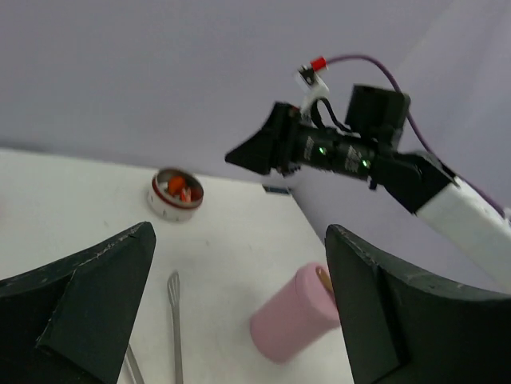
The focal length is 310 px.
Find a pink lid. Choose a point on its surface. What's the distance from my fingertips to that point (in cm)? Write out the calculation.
Where the fingertips would meet: at (238, 230), depth ≈ 14.9 cm
Pink lid: at (318, 302), depth ≈ 47.3 cm
Forward = object depth − fingertip depth = 47.3 − 14.9 = 32.4 cm
Right of the fingertips ≈ 10.9 cm
Down from the fingertips ≈ 14.5 cm
Straight-line distance = √(forward² + right² + down²) = √(32.4² + 10.9² + 14.5²) = 37.1 cm
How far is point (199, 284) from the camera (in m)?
0.584
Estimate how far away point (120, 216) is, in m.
0.599
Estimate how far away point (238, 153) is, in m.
0.455
